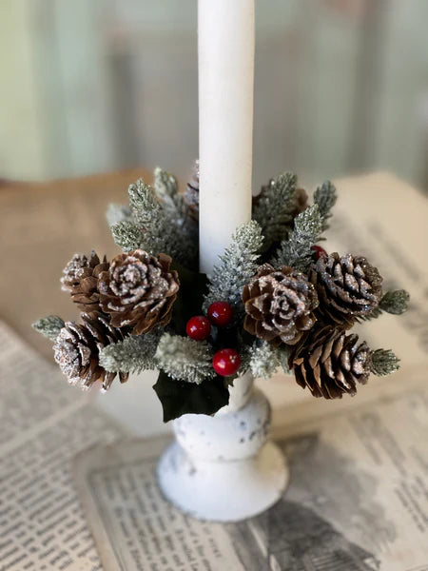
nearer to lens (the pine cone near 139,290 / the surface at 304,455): the pine cone near 139,290
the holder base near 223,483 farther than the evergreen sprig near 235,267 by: 6.4 centimetres
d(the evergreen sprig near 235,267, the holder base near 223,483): 11.4 centimetres
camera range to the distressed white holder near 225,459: 43.7 centimetres
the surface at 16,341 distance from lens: 55.9 centimetres
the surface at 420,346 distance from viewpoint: 56.1 centimetres
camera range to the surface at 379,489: 45.9 centimetres
